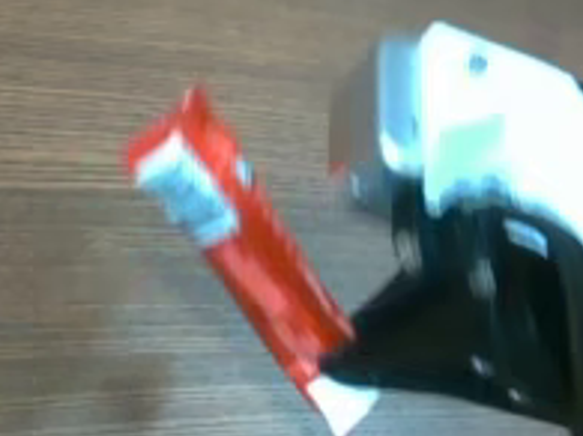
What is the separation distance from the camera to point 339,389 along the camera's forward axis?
35.8 centimetres

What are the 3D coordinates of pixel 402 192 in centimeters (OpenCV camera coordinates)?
(2.4, -0.6, 23.9)

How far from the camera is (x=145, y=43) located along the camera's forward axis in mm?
403

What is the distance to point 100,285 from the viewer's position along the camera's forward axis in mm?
372

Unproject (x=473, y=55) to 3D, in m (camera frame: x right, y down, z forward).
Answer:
(0.041, -0.038, 0.252)

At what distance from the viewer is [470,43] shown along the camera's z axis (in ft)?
0.830

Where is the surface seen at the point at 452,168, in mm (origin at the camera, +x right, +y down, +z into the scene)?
(34, -11, 235)

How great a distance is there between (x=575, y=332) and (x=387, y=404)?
20.5 centimetres

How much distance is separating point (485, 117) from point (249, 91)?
201 mm

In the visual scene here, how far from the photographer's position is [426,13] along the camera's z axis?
1.651ft

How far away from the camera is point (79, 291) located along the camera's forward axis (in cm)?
36.6

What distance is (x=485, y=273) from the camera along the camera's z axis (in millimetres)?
264

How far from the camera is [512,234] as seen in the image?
0.257 metres

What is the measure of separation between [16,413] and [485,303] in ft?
0.561

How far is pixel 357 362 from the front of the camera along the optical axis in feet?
1.063

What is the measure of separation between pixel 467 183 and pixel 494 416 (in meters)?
0.274
